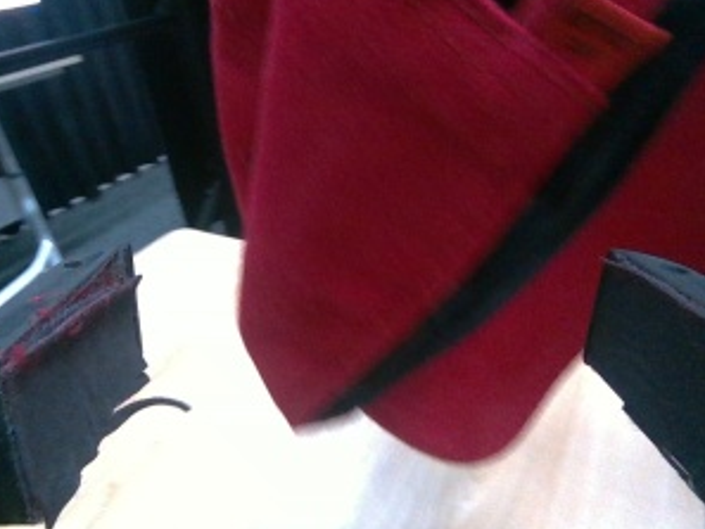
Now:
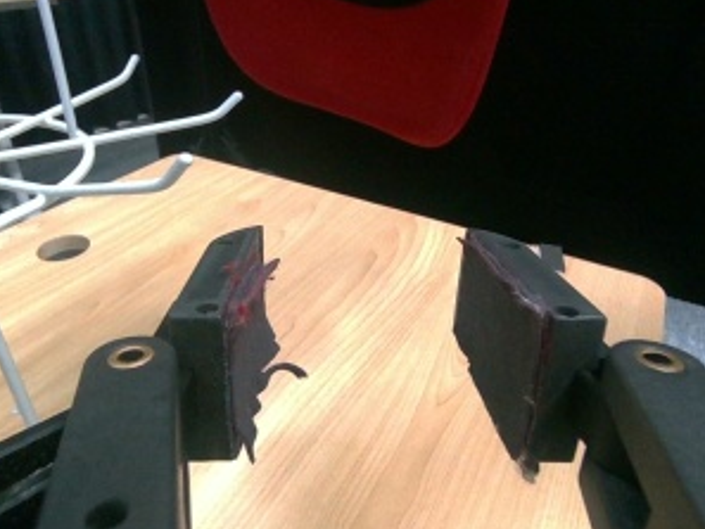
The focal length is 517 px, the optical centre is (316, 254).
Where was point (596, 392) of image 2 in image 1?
on the gripper
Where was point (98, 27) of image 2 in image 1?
[112, 81]
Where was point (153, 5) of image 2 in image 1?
[155, 62]
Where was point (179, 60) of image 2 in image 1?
[187, 111]
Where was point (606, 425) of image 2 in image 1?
on the gripper
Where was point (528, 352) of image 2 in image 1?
on the gripper
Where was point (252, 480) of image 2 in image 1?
out of view
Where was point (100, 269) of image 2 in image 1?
hidden
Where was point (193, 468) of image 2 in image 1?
out of view
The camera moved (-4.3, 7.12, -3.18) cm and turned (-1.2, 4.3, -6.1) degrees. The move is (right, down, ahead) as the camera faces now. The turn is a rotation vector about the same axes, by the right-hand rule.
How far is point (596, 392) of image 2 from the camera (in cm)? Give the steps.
Match in image 1: it moves with the camera, so can't triangulate
Depth by eye: about 7.1 cm
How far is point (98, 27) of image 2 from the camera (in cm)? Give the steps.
Match in image 1: (112, 81)
Lens distortion: small
With the camera's turn undone = (112, 81) rotated by (1.2, -4.3, 6.1) degrees = (85, 39)
Shift in x = 85 - 98 = -13 px
Pixels from centre = 85 - 316 = -231 px
Depth = (focal length * move right - pixels from centre * move ahead) / shift = (517 * (-4.3) - (-231) * (-3.18)) / (-13) = (-2223.1 - 734.58) / (-13) = -2957.68 / (-13) = 227.5 cm
